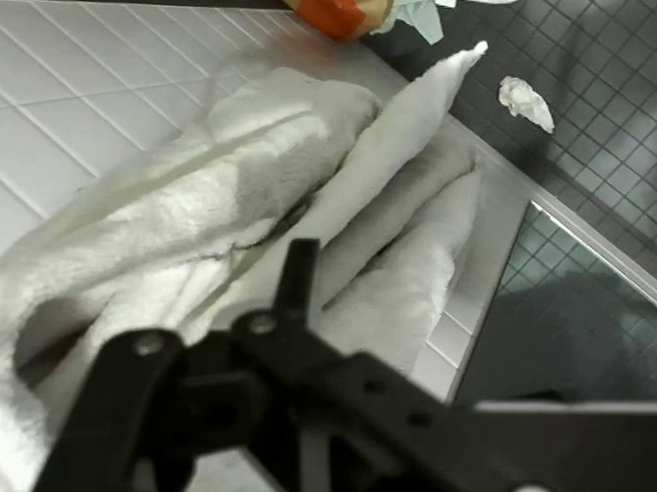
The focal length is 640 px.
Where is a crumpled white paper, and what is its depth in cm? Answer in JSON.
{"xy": [525, 105], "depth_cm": 142.2}
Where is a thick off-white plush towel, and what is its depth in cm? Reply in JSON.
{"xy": [192, 201], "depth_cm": 30.3}
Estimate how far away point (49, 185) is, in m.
0.497
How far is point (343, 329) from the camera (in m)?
0.398
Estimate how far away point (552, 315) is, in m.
1.463
